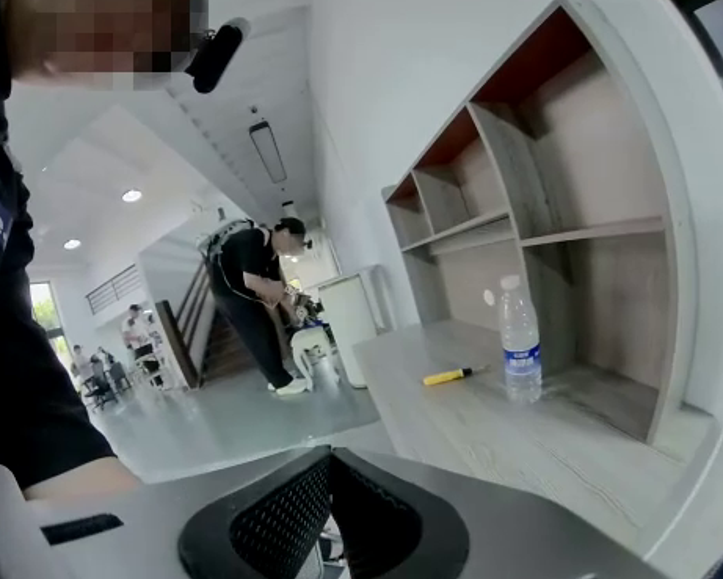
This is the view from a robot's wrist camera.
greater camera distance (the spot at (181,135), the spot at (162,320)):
The spot at (162,320).
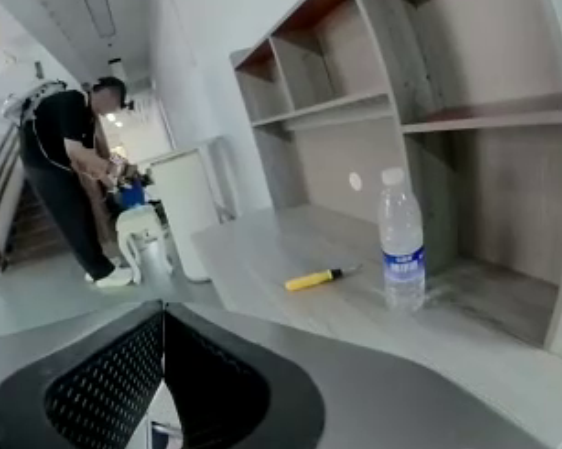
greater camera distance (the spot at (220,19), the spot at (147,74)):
The spot at (147,74).
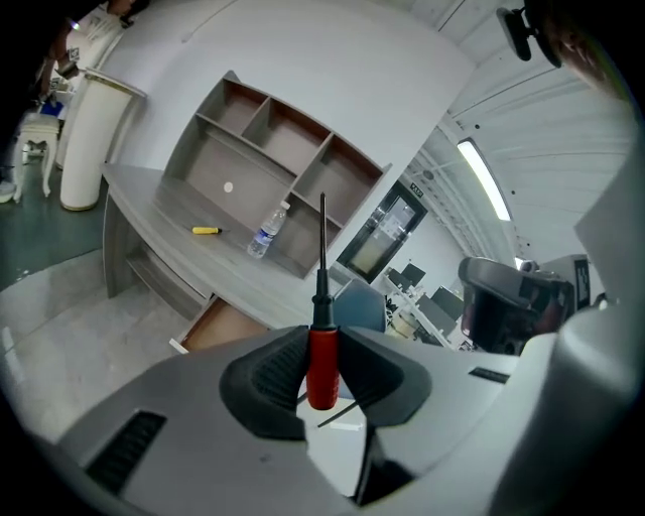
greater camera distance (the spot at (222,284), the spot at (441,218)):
The spot at (441,218).
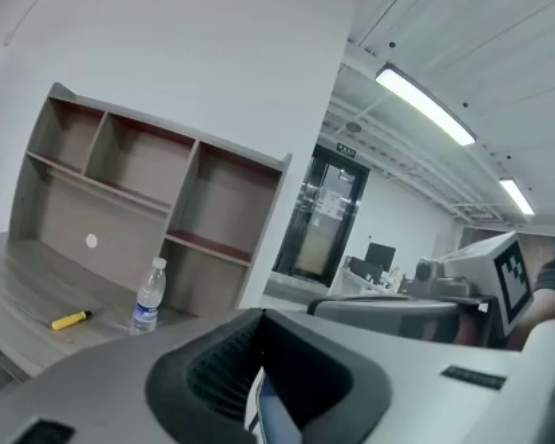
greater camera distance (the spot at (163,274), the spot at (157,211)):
The spot at (157,211).
